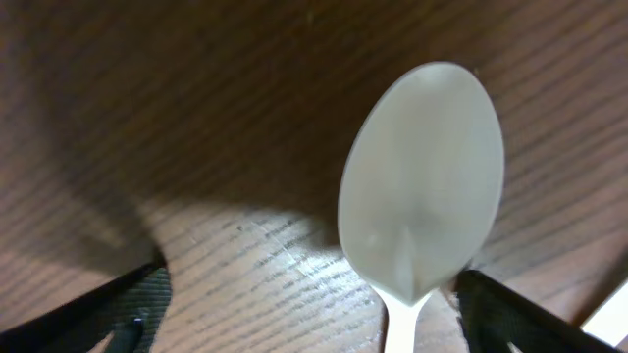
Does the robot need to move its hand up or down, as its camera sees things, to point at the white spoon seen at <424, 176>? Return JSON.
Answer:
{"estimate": "up"}
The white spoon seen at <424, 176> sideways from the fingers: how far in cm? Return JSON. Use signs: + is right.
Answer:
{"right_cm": 2.9}
